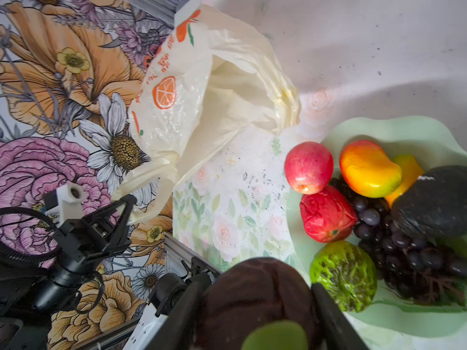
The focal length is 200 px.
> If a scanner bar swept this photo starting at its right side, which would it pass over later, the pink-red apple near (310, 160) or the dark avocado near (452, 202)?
the pink-red apple
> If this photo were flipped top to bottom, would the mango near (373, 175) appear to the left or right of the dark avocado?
left
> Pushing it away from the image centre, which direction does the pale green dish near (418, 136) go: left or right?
right
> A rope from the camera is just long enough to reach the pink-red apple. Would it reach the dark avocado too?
yes
